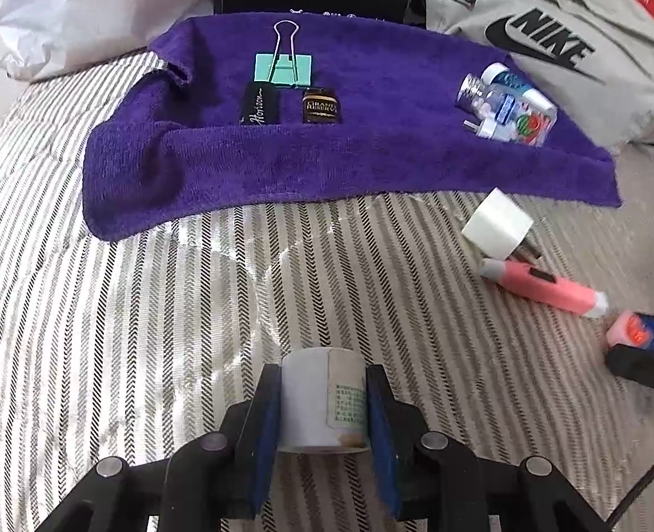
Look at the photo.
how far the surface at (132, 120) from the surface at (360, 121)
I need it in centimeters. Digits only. 14
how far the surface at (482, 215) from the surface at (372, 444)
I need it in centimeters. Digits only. 12
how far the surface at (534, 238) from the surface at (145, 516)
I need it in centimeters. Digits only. 23
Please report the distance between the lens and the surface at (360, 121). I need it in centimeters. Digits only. 22
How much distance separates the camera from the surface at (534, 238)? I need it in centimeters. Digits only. 19
